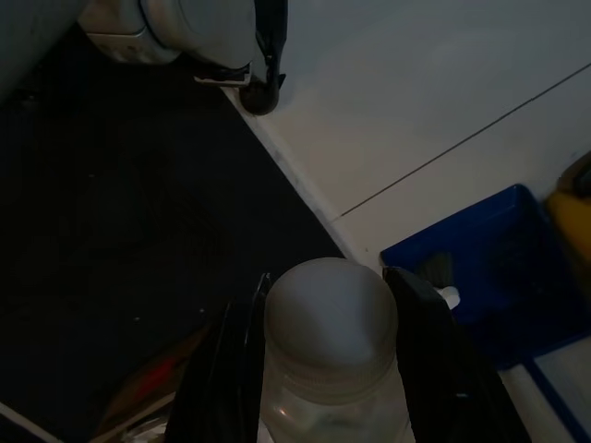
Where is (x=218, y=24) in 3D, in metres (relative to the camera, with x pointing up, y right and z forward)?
(0.140, -0.058, 0.270)

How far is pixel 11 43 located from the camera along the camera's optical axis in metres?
0.139

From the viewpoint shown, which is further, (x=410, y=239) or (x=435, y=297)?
(x=410, y=239)

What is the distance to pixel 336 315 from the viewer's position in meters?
0.091

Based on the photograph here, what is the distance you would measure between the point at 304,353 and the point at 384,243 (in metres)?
0.620

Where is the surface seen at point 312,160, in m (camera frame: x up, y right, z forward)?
(0.097, 0.024, 0.635)

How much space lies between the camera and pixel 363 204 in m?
0.654

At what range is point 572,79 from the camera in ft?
1.752

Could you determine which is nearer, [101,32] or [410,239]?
[101,32]

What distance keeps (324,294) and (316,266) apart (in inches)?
0.44

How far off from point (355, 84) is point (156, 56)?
380mm

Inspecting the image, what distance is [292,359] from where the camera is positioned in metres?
0.090

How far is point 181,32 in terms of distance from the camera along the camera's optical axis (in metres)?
0.229

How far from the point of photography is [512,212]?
640 millimetres

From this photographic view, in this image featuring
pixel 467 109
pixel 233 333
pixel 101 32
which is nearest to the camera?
pixel 233 333

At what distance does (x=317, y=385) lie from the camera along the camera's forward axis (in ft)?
0.298

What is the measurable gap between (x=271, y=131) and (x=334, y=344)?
1.849 ft

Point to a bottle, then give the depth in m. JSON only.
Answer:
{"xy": [331, 355], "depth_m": 0.087}
